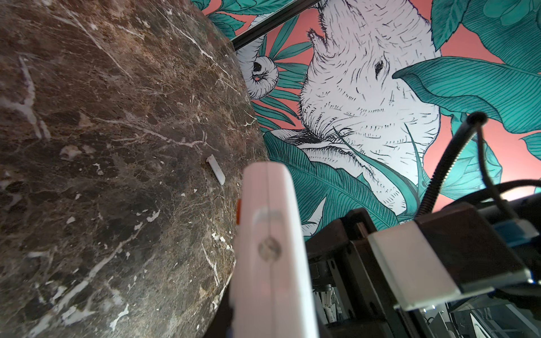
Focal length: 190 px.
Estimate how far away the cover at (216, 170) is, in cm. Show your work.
Actual span ≈ 6.1 cm
Opposite edges: (208, 156), (224, 182)
Span in the image = sqrt((224 - 208)^2 + (182 - 156)^2) = 31 px
Depth = focal length * actual span / span in the image = 190 * 6.1 / 31 = 37.4 cm
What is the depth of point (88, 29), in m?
0.228
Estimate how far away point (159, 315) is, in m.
0.210
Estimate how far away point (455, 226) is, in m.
0.086
